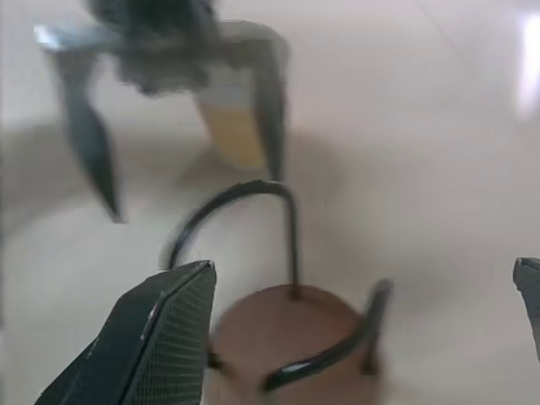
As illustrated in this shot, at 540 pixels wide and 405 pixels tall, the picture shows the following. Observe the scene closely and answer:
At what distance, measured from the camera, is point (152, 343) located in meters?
0.070

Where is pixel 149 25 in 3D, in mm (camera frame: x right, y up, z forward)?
(-52, 77, 231)

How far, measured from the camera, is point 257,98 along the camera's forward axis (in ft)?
0.827

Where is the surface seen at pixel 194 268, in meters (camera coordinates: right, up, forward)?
(-0.014, -0.012, 0.097)

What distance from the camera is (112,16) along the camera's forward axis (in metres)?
0.236

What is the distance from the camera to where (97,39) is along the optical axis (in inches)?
9.26

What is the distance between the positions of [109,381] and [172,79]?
0.690 ft

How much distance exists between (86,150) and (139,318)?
0.555 ft

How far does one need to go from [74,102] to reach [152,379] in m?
0.193

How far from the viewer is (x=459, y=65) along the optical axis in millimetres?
441

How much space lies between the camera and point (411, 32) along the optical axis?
18.47 inches

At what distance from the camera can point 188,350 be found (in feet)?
0.279

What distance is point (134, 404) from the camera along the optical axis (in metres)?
0.063

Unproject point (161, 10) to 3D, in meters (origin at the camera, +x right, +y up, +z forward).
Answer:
(-0.046, 0.082, 0.229)

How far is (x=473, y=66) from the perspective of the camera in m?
0.439
